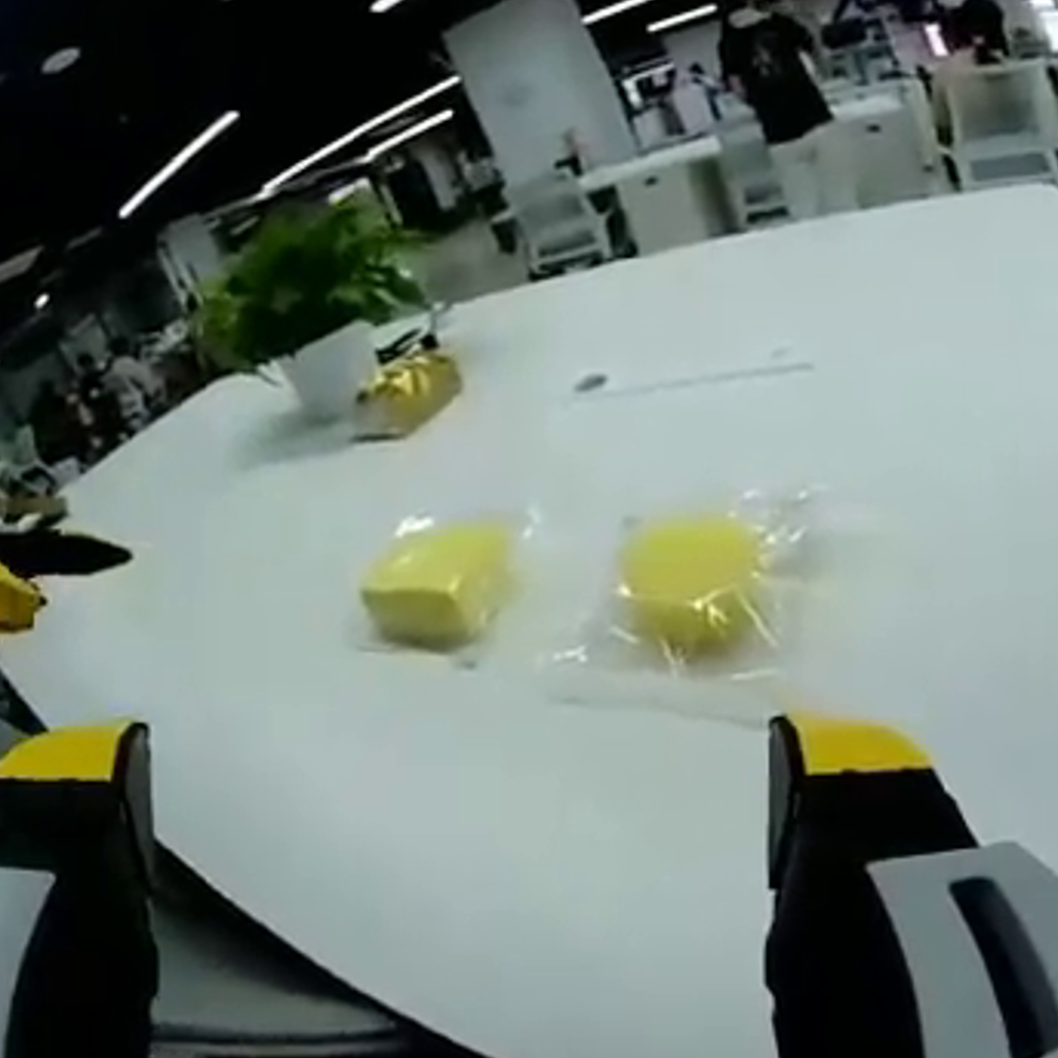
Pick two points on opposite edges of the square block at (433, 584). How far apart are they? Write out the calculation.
Actual size ≈ 10.1 cm
Edges: (361, 584), (509, 584)
Apparent size = 509 - 361 = 148 px
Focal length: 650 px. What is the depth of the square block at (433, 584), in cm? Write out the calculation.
Depth = focal length · actual size / apparent size = 650 · 10.1 / 148 = 44.4 cm
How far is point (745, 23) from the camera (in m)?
2.19
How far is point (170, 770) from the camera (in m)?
0.39
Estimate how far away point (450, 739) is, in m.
0.34
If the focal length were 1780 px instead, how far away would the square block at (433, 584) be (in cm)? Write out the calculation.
Depth = focal length · actual size / apparent size = 1780 · 10.1 / 148 = 121.5 cm
